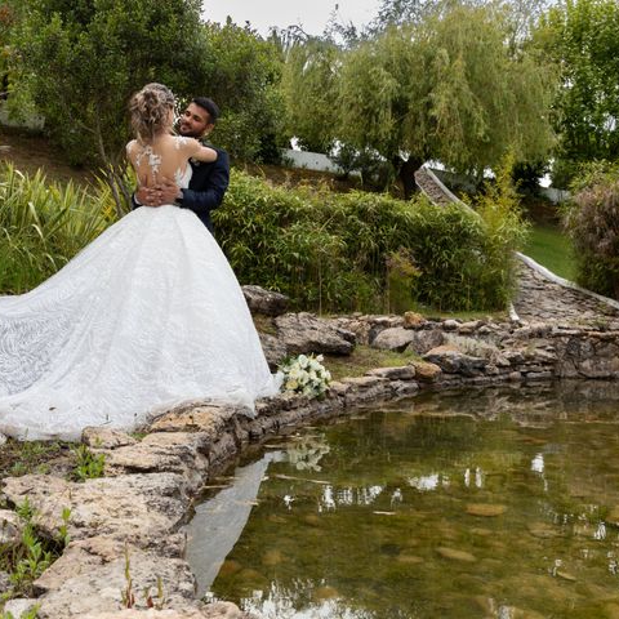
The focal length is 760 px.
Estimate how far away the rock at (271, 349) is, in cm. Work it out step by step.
Edges: (259, 332), (273, 372)
Real span ≈ 37.7 cm
Span in pixels = √((273 - 259)² + (372 - 332)²) = 42 px
Distance from the camera = focal length · real span / span in pixels = 760 · 37.7 / 42 = 682.2 cm
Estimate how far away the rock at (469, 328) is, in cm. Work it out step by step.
Edges: (457, 329), (485, 324)
Real span ≈ 36.0 cm
Span in pixels = √((485 - 457)² + (329 - 324)²) = 28 px
Distance from the camera = focal length · real span / span in pixels = 760 · 36.0 / 28 = 977.1 cm
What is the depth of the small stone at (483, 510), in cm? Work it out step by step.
Edges: (465, 509), (505, 509)
Real span ≈ 19.8 cm
Span in pixels = 505 - 465 = 40 px
Distance from the camera = focal length · real span / span in pixels = 760 · 19.8 / 40 = 376.2 cm
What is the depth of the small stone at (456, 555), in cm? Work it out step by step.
Edges: (436, 550), (476, 559)
Real span ≈ 16.9 cm
Span in pixels = √((476 - 436)² + (559 - 550)²) = 41 px
Distance from the camera = focal length · real span / span in pixels = 760 · 16.9 / 41 = 313.3 cm
